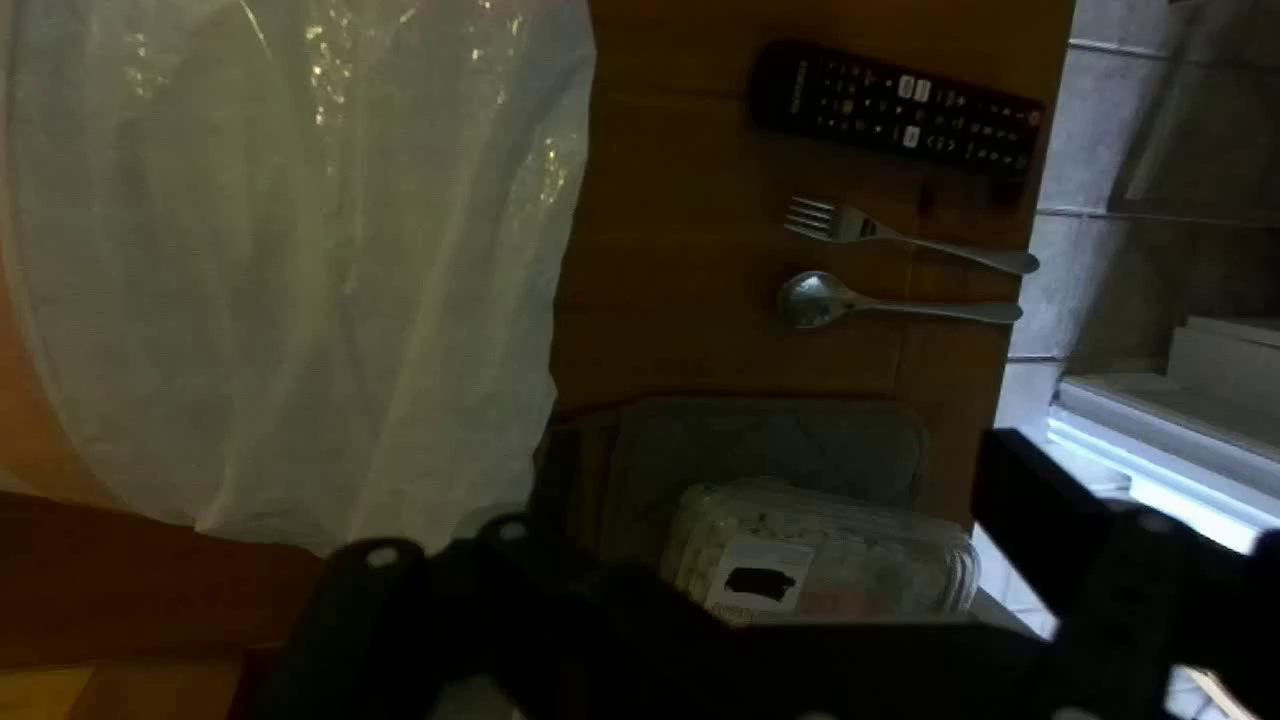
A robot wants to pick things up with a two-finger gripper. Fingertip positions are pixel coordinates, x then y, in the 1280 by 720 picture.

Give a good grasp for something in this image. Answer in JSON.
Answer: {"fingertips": [[772, 264], [849, 325]]}

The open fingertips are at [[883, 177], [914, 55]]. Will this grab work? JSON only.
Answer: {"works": true}

